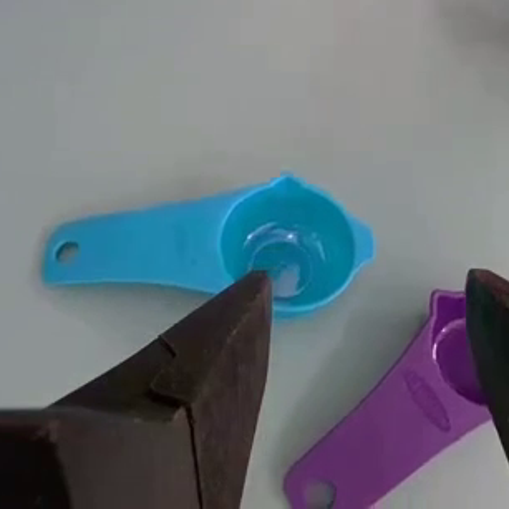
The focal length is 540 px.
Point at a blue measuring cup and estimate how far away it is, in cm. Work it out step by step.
Location: (276, 227)
Endpoints: (87, 218), (372, 255)
Apparent size = √((372 - 87)² + (255 - 218)²) = 287 px
Real size ≈ 12.3 cm
Depth = focal length · real size / apparent size = 540 · 12.3 / 287 = 23.1 cm
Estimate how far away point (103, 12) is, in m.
0.302
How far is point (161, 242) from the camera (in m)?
0.223
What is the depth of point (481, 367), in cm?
9.8
